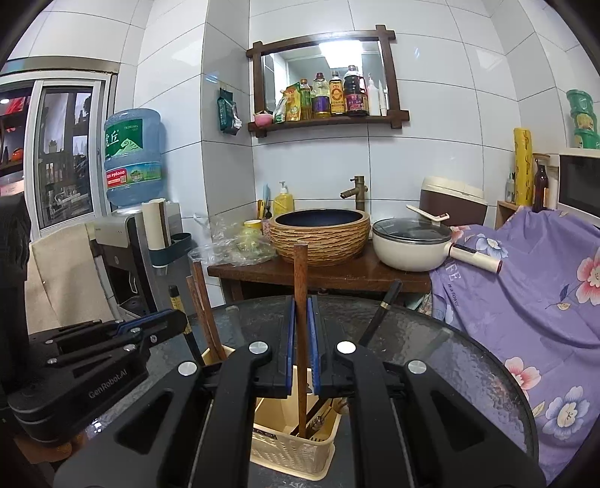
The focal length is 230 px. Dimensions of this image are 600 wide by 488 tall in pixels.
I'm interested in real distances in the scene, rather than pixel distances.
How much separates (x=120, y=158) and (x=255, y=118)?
65.6cm

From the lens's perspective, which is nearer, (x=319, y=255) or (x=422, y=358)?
(x=422, y=358)

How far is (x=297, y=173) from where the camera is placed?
1.12m

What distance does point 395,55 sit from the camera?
78.5cm

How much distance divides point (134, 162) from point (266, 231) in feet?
2.07

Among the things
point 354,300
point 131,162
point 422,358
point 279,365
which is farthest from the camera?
point 131,162

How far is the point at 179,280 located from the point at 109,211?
1.685ft

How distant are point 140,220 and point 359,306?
767 mm

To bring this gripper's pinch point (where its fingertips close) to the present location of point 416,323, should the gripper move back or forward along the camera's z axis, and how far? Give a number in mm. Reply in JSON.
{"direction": "forward", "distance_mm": 319}

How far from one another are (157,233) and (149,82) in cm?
81.1

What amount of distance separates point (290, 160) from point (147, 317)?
108.2 cm

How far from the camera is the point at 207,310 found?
0.659ft

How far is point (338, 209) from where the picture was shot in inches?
40.09

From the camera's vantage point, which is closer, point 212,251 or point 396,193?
point 212,251

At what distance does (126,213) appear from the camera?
2.231 feet

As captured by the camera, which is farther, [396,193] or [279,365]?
[396,193]

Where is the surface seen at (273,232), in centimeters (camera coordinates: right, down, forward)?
(-9.2, -3.2, 81.2)

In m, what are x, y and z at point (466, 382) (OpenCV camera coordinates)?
(0.283, 0.238, 0.260)

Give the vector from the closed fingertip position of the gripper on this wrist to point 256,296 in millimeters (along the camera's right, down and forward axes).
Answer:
(-183, 190, 806)

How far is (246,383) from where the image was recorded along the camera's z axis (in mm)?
61

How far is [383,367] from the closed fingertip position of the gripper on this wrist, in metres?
0.07

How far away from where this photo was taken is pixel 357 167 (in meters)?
1.03

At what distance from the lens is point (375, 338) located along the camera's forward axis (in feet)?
1.40

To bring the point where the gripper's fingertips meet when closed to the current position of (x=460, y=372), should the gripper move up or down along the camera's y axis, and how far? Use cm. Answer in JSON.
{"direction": "down", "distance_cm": 19.5}

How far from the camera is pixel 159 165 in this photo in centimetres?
79.6

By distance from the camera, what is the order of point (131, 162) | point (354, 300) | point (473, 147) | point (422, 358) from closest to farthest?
point (422, 358)
point (354, 300)
point (131, 162)
point (473, 147)

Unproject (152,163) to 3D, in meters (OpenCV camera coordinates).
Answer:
(-0.582, -0.308, 0.736)
